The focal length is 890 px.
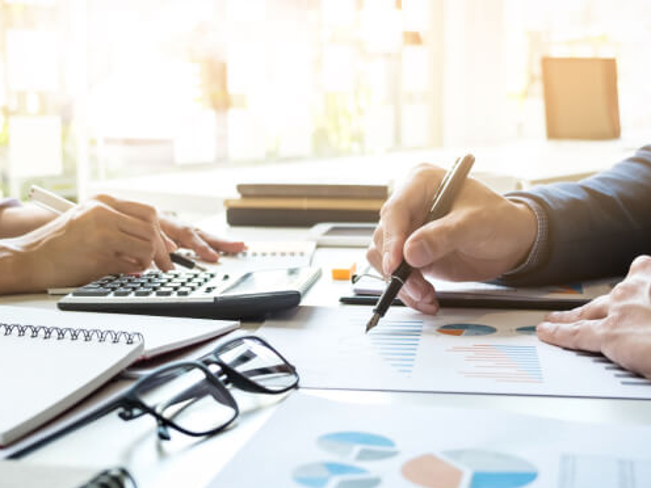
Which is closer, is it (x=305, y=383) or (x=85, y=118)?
(x=305, y=383)

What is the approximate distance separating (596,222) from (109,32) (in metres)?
1.67

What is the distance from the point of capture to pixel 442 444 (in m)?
0.56

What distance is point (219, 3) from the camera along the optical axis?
2.54 metres

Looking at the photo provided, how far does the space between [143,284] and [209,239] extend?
0.36 meters

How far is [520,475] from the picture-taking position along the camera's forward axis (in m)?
0.51

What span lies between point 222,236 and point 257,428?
34.3 inches

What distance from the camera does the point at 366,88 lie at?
2.82 m

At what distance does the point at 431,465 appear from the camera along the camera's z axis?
1.72ft

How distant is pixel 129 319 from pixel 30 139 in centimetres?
150

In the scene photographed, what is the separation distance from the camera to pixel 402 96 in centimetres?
293

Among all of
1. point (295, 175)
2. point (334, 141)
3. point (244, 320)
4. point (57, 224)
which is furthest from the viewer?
point (334, 141)

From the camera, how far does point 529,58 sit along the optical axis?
3.14m

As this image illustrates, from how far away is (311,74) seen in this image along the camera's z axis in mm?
2699

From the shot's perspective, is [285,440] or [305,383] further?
[305,383]

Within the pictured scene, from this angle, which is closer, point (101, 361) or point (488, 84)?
point (101, 361)

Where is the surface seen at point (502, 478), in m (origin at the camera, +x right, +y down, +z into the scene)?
(0.10, 0.13, 0.51)

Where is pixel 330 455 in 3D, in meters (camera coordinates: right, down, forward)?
(0.00, 0.13, 0.54)

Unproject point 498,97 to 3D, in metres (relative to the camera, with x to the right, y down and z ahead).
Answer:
(0.58, -0.50, 3.05)

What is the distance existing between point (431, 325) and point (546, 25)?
8.20ft

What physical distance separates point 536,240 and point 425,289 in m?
0.17

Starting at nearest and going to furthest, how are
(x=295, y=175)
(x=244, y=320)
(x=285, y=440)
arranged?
(x=285, y=440) → (x=244, y=320) → (x=295, y=175)

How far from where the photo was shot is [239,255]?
1317 mm
